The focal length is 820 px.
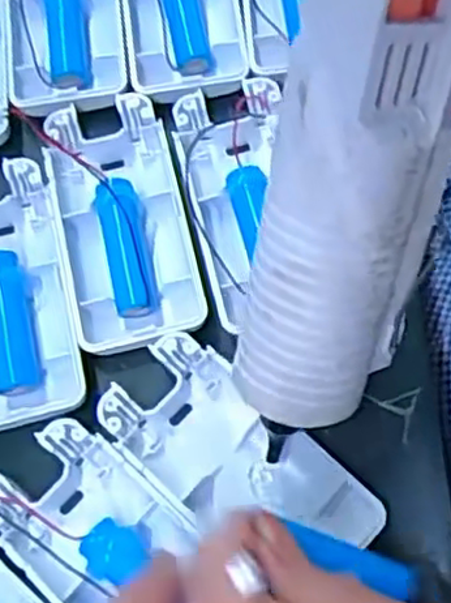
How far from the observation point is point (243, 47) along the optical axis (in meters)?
0.307

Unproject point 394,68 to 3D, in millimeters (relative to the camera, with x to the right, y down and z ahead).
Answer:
(38, -53, 180)

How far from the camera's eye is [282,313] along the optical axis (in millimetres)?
216

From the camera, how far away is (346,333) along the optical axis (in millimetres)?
214

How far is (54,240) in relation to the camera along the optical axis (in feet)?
0.944

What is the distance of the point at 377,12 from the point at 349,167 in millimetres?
35

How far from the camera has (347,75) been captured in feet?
0.586

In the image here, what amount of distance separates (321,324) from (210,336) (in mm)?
75

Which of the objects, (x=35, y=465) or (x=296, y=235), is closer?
(x=296, y=235)

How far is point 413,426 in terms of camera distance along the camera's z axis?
273 mm

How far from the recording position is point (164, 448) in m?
0.273

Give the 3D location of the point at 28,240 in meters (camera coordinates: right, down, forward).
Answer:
(-0.071, -0.022, 0.301)

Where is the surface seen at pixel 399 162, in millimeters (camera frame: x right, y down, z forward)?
(41, -33, 189)

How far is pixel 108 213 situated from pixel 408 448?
0.131 m

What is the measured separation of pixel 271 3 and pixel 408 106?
0.164 m

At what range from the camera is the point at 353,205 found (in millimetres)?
192

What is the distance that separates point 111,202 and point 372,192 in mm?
124

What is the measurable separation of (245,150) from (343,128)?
0.127m

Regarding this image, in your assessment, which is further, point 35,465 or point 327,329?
point 35,465

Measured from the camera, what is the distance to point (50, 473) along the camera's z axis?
277mm
